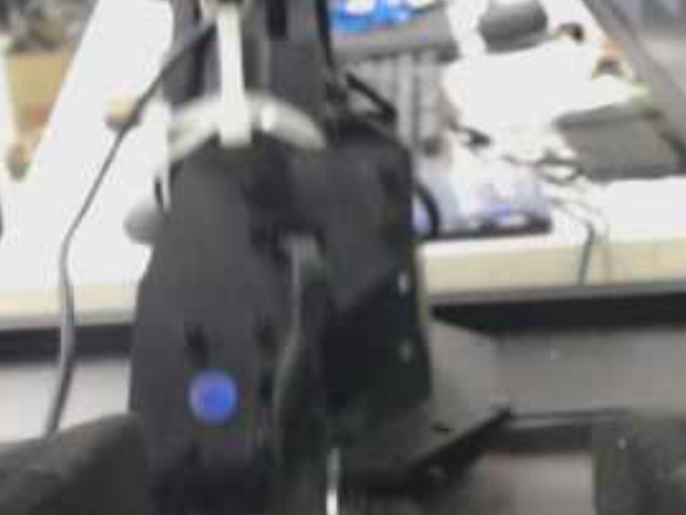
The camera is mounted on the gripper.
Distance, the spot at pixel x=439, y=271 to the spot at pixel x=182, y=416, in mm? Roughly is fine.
~718 millimeters

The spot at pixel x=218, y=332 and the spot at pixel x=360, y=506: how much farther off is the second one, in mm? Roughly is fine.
~278 millimeters

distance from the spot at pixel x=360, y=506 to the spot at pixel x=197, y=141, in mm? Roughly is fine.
~295 millimeters

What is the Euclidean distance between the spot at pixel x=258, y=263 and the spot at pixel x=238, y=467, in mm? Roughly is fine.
~59 millimeters

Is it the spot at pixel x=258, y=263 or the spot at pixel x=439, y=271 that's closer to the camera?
The spot at pixel x=258, y=263

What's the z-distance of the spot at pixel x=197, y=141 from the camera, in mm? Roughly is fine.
~491 millimeters

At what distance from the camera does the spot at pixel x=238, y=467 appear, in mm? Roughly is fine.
~452 millimeters

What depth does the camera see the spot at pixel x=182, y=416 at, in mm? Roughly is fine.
~456 millimeters

